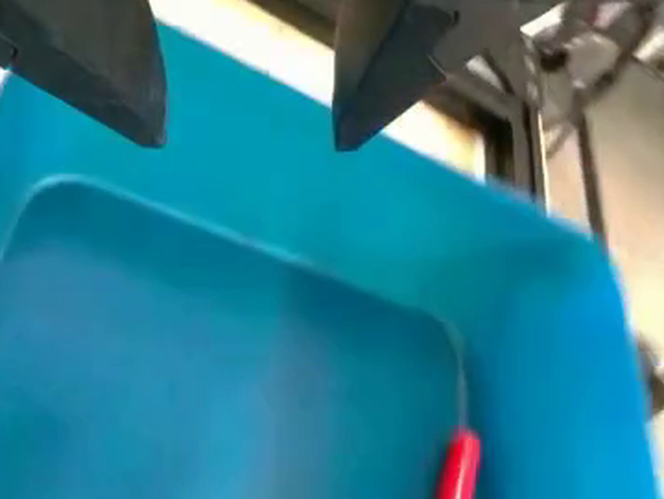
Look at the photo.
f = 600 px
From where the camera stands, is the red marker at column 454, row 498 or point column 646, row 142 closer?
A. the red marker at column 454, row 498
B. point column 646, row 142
A. the red marker at column 454, row 498

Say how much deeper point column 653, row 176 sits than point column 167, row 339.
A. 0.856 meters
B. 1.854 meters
B. 1.854 meters

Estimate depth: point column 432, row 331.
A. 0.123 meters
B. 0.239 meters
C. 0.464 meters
B. 0.239 meters

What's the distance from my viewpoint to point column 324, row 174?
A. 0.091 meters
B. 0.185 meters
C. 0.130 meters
B. 0.185 meters

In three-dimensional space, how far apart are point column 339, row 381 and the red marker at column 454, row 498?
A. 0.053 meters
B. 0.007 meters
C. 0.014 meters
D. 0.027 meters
A. 0.053 meters

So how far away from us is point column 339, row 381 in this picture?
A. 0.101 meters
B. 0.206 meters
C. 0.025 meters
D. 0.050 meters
B. 0.206 meters

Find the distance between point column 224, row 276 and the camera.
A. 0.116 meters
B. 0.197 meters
B. 0.197 meters

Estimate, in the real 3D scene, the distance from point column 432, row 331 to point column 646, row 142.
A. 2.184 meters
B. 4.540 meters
A. 2.184 meters

